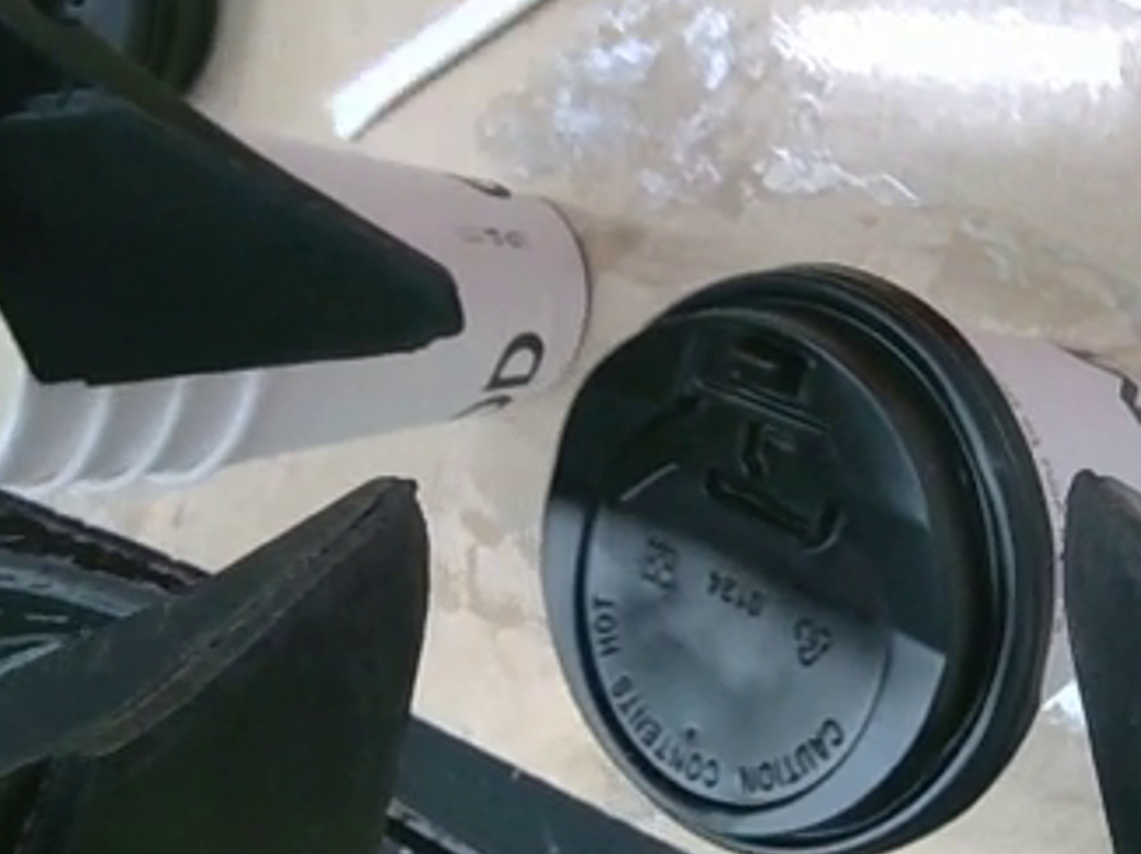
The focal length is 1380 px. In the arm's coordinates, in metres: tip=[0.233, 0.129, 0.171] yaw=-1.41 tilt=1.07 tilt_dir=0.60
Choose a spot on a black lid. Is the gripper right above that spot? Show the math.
Black lid: at (799, 526)
Where the gripper would land: (945, 485)
Offset right in the picture: about -0.025 m
Offset up in the picture: about -0.007 m
Picture right, in the arm's axes = (cos(yaw), sin(yaw)) = (cos(-1.41), sin(-1.41)) = (0.160, -0.987)
Picture up, in the arm's axes = (-sin(yaw), cos(yaw)) = (0.987, 0.160)
Move = offset right * picture right + offset up * picture up = -0.025 * (0.160, -0.987) + (-0.007) * (0.987, 0.160) = (-0.011, 0.024) m
Target = tip + move = (0.233, 0.129) + (-0.011, 0.024) = (0.222, 0.153) m
Length of the move = sqrt((-0.011)^2 + 0.024^2) = 0.026 m
Lined up (within 0.02 m)? 0.026 >= 0.02, so no
